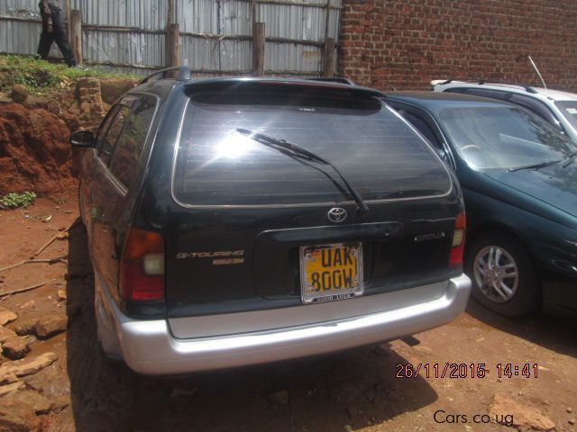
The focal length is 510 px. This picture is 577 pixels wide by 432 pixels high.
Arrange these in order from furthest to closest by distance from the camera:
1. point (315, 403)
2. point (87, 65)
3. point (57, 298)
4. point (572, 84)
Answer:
point (572, 84), point (87, 65), point (57, 298), point (315, 403)

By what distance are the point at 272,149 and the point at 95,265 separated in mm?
1282

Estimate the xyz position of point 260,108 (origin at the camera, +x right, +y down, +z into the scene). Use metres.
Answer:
(-0.15, -0.56, 2.69)

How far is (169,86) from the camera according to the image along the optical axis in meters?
2.80

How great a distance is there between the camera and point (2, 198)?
6.03 m

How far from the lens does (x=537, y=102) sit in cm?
624

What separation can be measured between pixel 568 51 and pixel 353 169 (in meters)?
11.4

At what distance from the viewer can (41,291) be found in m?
4.17

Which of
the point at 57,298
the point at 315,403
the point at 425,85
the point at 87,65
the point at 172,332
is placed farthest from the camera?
the point at 425,85

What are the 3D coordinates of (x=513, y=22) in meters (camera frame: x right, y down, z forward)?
(4.65, -4.00, 10.62)

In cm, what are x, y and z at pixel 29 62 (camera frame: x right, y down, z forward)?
(-340, -202, 674)

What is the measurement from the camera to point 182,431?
2.62m

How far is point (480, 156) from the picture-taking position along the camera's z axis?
459 cm

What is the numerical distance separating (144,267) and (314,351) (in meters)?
0.88

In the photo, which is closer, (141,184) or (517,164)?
(141,184)

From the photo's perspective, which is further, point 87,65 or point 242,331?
point 87,65

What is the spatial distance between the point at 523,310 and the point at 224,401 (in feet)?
8.01

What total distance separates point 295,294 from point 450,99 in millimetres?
3640

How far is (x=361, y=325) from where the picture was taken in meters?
2.54

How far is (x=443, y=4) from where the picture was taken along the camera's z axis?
32.0ft

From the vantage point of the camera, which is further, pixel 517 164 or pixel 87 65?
pixel 87 65

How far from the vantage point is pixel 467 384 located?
10.6ft

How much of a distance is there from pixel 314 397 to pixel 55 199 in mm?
4697
